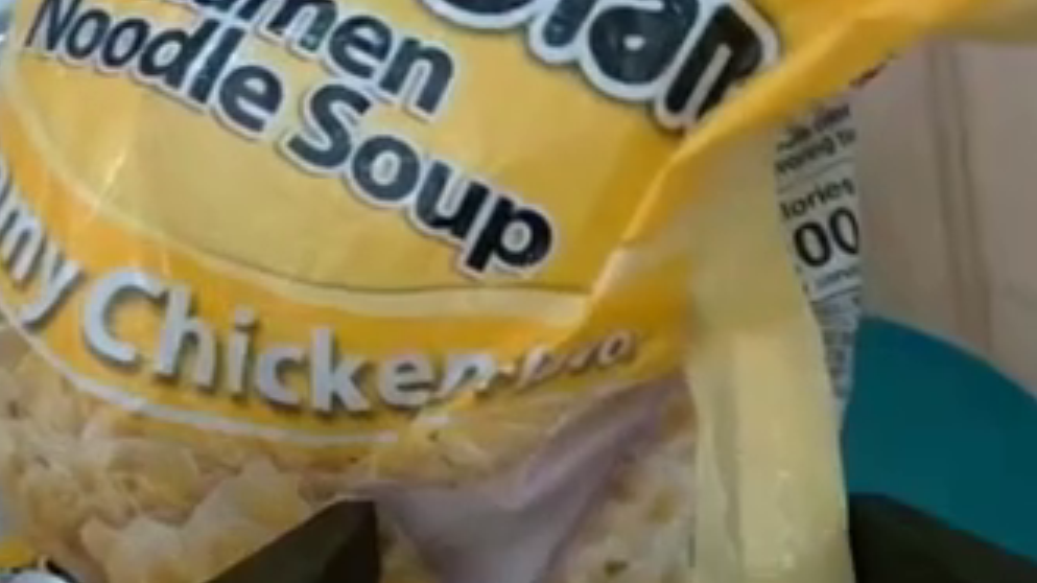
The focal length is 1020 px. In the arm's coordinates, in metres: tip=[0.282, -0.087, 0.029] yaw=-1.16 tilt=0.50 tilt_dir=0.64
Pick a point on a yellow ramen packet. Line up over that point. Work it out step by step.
Yellow ramen packet: at (440, 343)
Going straight down, the gripper lands at: (600, 528)
Gap right in the picture ≈ -0.014 m
Gap up in the picture ≈ 0.018 m
Picture right, in the arm's axes = (cos(yaw), sin(yaw)) = (cos(-1.16), sin(-1.16)) = (0.399, -0.917)
Picture up, in the arm's axes = (-sin(yaw), cos(yaw)) = (0.917, 0.399)
Move = gap right · picture right + gap up · picture up = -0.014 · (0.399, -0.917) + 0.018 · (0.917, 0.399) = (0.011, 0.020) m
New position = tip + move = (0.282, -0.087) + (0.011, 0.020) = (0.293, -0.067) m
Distance to move = √(0.011² + 0.020²) = 0.023 m
Already lined up (within 0.02 m)? 0.023 ≥ 0.02, so no
